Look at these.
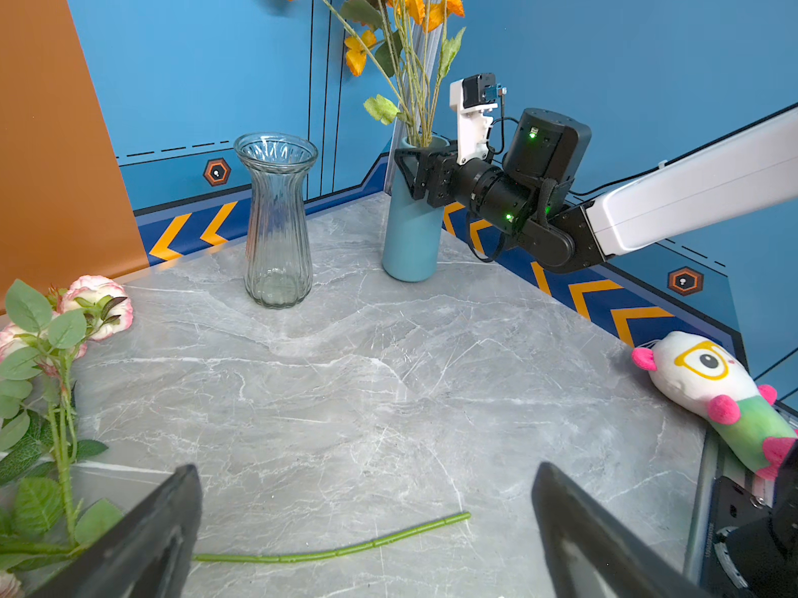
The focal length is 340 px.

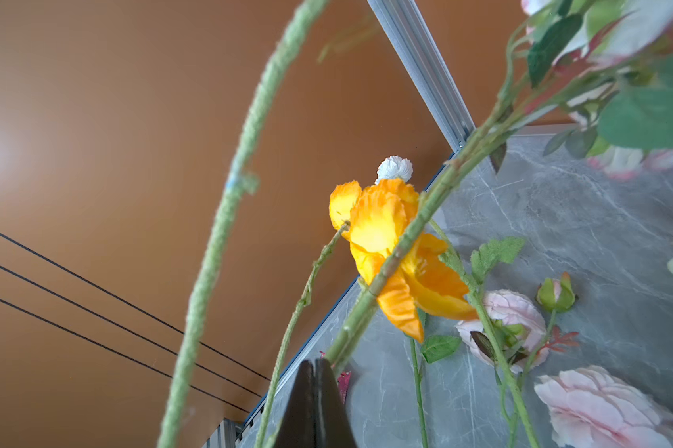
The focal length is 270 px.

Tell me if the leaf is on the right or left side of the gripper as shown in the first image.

left

